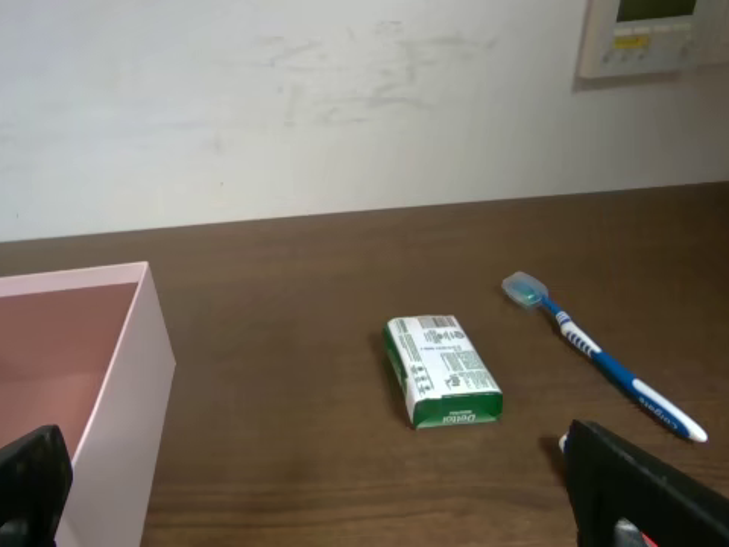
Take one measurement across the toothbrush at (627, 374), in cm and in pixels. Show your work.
Physical size ≈ 18.7 cm
Endpoints: (509, 276), (707, 440)
Size in the image = √((707 − 509)² + (440 − 276)²) = 257 px
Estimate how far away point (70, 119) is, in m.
0.564
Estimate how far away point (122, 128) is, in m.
0.571
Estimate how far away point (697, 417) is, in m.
0.305
